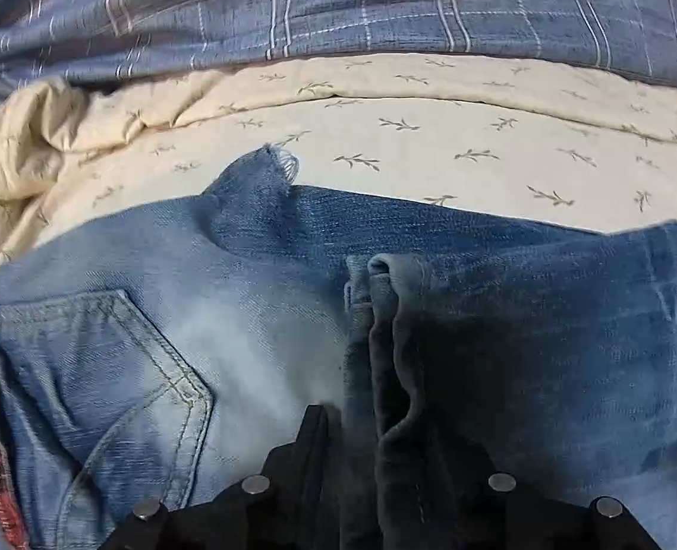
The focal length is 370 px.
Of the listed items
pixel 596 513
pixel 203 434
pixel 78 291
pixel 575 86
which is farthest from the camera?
pixel 575 86

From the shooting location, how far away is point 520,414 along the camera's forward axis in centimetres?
10.7

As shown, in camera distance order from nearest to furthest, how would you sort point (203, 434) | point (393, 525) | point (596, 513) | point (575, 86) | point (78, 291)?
point (596, 513), point (393, 525), point (203, 434), point (78, 291), point (575, 86)

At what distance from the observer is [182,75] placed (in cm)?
30.6

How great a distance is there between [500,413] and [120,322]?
14.5 centimetres

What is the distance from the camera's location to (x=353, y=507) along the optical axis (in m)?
0.093

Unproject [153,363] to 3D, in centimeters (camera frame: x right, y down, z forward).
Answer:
(-6.8, 3.0, 12.0)

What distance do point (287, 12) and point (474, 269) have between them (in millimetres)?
314

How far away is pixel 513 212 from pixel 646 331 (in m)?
0.097

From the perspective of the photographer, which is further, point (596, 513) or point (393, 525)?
point (393, 525)

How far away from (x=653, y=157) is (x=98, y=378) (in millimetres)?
372

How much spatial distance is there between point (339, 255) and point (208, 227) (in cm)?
5.6

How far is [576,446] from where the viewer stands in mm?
98

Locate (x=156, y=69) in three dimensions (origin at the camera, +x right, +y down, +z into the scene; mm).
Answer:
(-189, -217, 304)

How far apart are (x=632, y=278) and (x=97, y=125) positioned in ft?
1.370

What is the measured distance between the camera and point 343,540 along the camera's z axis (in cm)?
8.7

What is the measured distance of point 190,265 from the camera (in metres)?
0.140

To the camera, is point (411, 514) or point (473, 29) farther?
point (473, 29)

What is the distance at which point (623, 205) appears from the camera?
0.175 meters

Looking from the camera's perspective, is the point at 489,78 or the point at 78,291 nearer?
the point at 78,291

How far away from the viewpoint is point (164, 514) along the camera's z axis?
2.54 inches

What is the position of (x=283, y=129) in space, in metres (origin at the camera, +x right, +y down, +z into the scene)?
(-0.039, -0.102, 0.242)

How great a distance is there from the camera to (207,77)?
29.9cm
